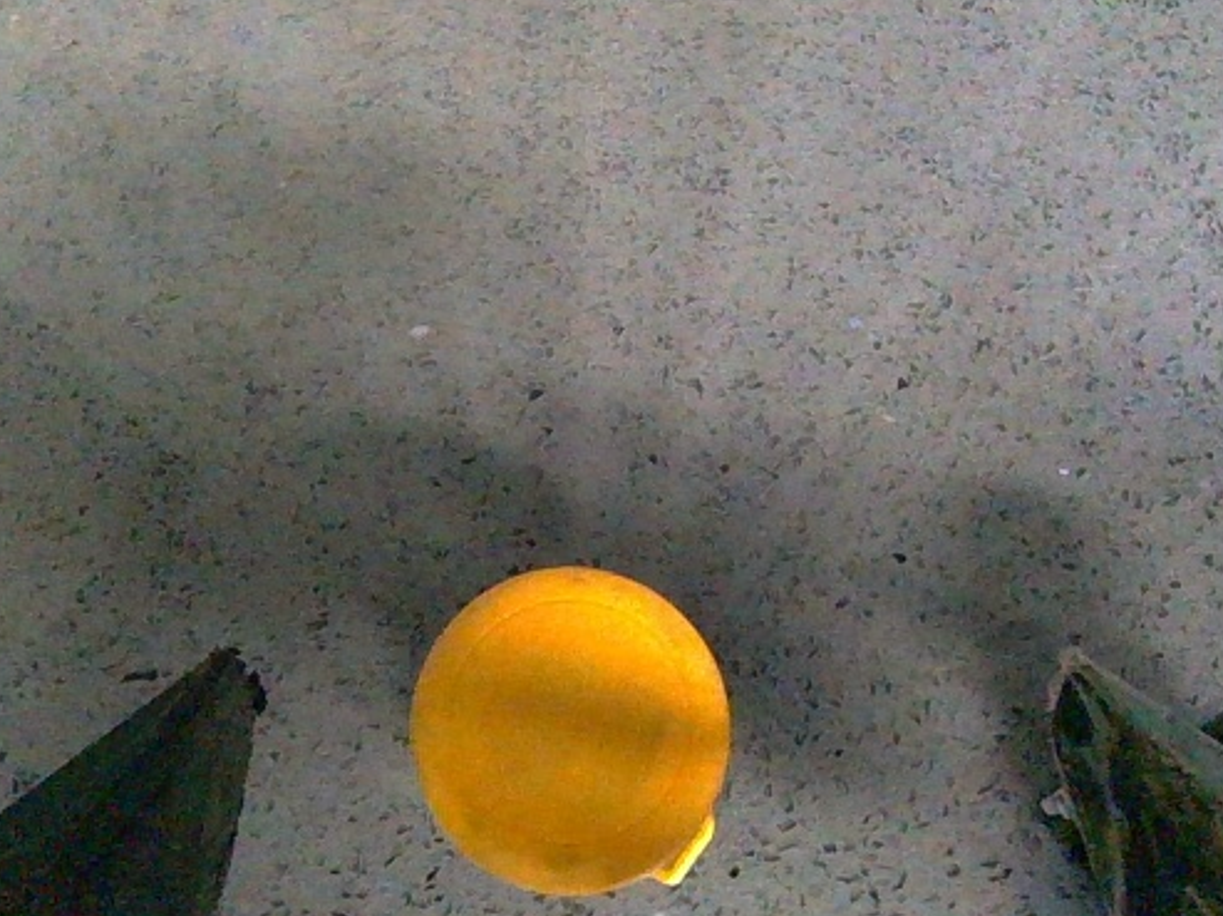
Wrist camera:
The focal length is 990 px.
Can the hand, opened 3 inches, get around the yellow button?
Answer:
Yes.
